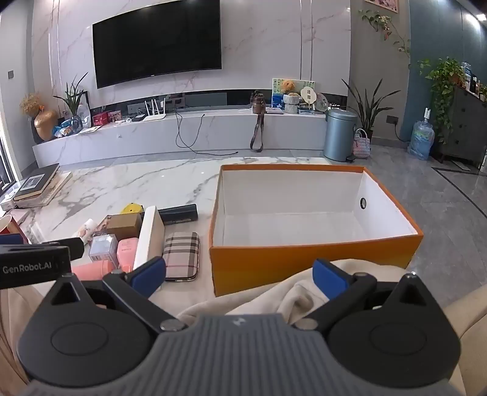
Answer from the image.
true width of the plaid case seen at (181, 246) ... 2.3 in
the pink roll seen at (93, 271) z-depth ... 10.8 in
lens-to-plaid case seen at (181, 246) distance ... 14.4 in
